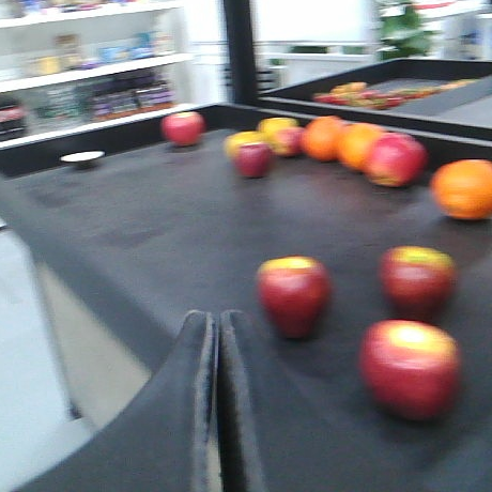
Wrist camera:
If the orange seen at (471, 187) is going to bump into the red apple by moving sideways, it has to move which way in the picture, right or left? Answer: Left.
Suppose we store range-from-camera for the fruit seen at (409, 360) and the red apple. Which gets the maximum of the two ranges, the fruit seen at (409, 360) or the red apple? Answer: The red apple.
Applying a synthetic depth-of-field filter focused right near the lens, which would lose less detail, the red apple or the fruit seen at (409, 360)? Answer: The fruit.
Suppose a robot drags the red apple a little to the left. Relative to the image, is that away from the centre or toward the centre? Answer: Toward the centre.
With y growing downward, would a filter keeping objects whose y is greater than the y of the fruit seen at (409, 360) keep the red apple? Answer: No.
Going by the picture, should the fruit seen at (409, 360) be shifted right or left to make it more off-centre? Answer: Right.
